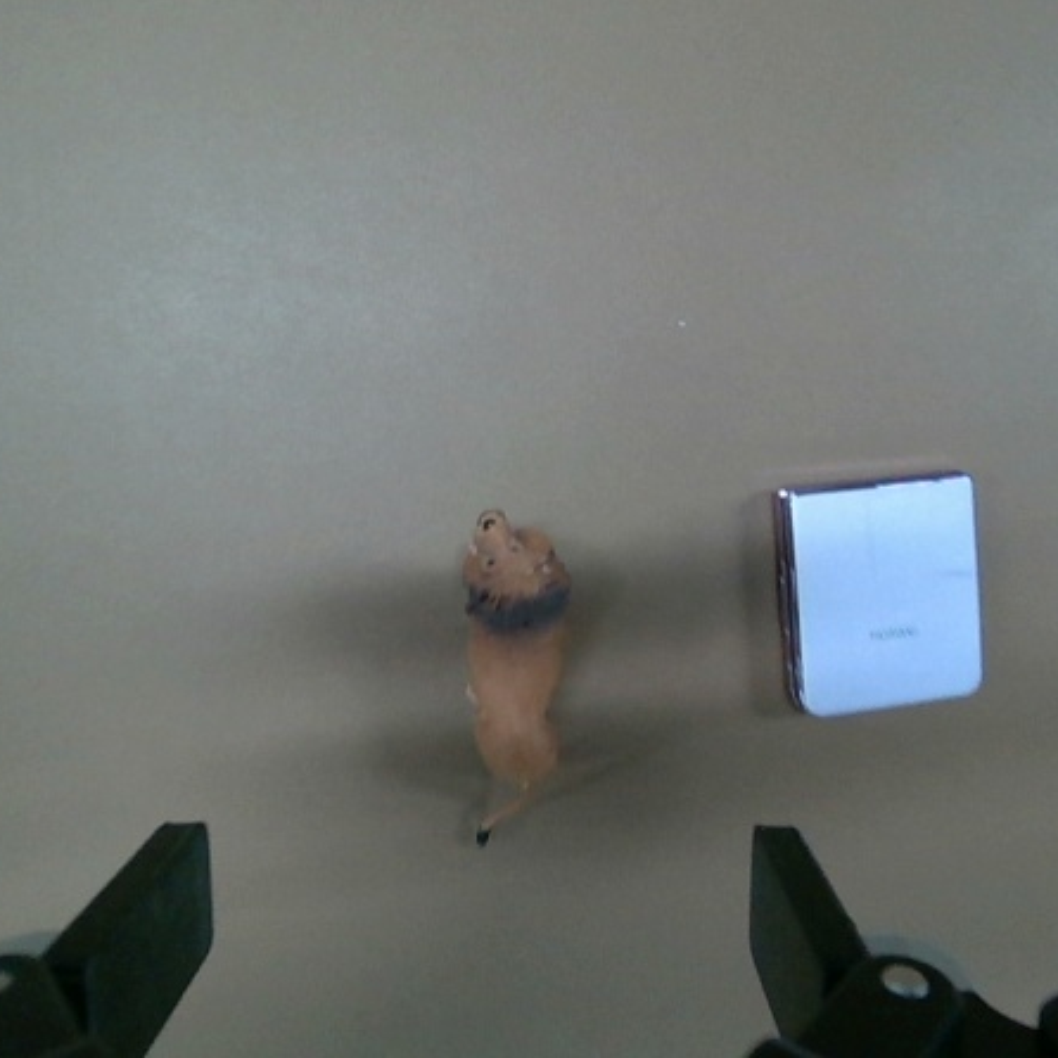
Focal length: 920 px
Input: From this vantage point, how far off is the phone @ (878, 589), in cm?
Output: 34 cm, roughly.
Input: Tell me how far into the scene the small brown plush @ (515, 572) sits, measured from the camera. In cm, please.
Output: Roughly 30 cm.
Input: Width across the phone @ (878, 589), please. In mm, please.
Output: Just about 77 mm.
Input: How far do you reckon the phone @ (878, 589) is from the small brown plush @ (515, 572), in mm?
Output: Best guess: 143 mm.
